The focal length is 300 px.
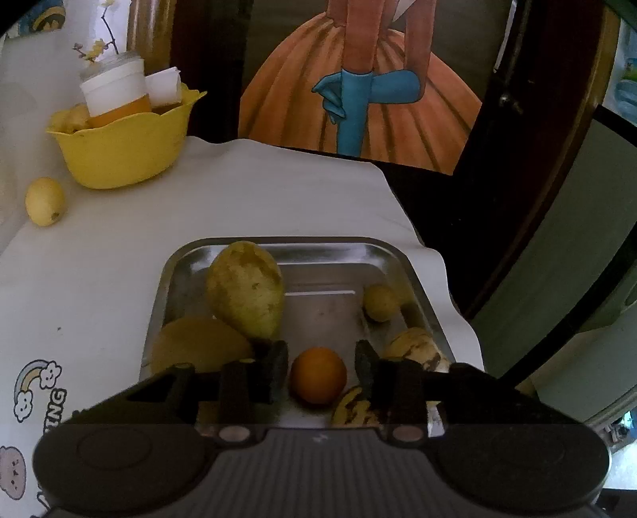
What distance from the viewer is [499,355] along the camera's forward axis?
2.399 ft

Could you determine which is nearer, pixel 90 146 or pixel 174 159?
pixel 90 146

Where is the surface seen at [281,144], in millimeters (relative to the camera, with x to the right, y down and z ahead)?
(-94, -318, 658)

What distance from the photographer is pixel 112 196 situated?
0.280 meters

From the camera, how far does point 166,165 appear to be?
0.315 m

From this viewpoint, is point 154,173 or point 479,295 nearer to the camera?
point 154,173

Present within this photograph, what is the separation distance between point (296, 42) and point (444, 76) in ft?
1.173

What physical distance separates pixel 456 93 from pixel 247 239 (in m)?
0.676

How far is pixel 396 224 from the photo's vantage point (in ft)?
1.101

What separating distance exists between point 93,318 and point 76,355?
0.112 ft

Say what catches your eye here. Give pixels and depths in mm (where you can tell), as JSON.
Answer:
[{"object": "flat yellow fruit", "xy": [198, 346], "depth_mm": 135}, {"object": "yellow bowl", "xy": [123, 147], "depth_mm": 236}, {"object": "orange", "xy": [317, 380], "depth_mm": 155}, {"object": "lemon", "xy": [44, 201]}, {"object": "metal tray", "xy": [411, 276], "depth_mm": 237}, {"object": "small brown fruit", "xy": [380, 302], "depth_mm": 206}]

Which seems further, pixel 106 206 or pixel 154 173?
pixel 154 173

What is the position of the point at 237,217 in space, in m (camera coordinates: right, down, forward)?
(-0.085, -0.060, 0.290)

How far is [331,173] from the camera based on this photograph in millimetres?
402

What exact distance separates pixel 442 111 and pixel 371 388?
2.438ft

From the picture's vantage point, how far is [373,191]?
0.386m

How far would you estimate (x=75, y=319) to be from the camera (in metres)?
0.167

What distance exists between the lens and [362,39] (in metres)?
0.481
